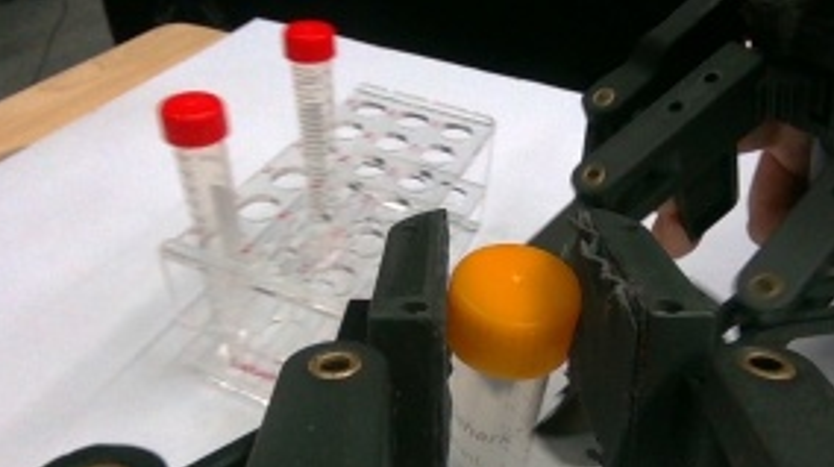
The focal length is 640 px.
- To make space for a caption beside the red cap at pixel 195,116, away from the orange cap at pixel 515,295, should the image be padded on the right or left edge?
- Left
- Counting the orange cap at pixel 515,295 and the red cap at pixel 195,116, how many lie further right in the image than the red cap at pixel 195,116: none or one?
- One
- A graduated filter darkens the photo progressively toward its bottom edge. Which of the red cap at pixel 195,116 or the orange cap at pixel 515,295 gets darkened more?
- The orange cap
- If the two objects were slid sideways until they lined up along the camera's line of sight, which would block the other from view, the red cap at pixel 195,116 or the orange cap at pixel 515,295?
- The orange cap
